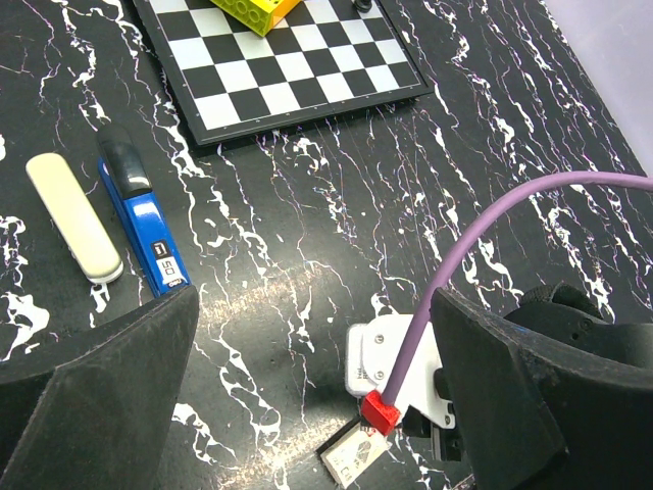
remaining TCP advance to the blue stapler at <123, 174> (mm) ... 165
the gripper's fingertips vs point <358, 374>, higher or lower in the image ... higher
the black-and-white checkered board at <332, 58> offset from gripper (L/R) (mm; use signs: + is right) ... 16
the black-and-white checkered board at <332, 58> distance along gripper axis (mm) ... 394
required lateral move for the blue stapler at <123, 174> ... left
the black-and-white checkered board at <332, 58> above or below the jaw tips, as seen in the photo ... above
